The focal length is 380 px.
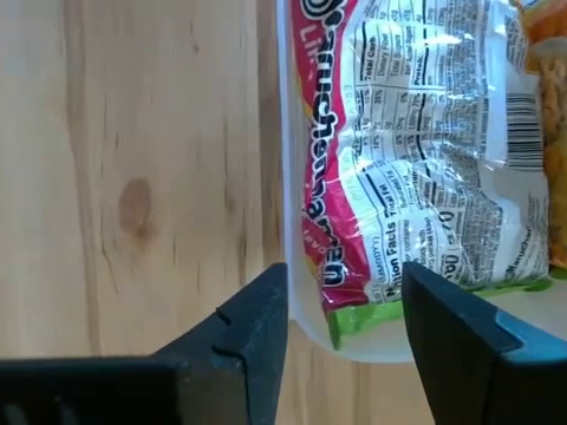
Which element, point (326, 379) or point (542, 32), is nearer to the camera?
point (542, 32)

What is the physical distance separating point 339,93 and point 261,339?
8.5 centimetres

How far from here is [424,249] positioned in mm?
122

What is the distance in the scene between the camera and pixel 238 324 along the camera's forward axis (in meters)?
0.069

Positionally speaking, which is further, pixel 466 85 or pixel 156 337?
pixel 156 337

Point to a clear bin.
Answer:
(306, 319)

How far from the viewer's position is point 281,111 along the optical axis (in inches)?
7.53

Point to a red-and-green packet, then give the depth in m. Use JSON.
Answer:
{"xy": [425, 177], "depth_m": 0.127}

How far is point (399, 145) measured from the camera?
128 mm

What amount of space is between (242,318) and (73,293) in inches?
6.80

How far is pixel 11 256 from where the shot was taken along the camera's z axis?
0.212 metres

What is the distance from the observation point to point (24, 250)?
0.211 m

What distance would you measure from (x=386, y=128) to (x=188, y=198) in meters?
0.112

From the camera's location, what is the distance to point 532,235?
0.450 ft

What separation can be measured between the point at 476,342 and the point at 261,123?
15.2 cm

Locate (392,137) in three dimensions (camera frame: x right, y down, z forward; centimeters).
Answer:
(3.7, -2.5, 12.8)

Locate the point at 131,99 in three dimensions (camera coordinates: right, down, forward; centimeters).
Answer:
(-7.6, -5.7, 19.9)

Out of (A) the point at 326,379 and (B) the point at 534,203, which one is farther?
(A) the point at 326,379

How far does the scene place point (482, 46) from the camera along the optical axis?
133 mm
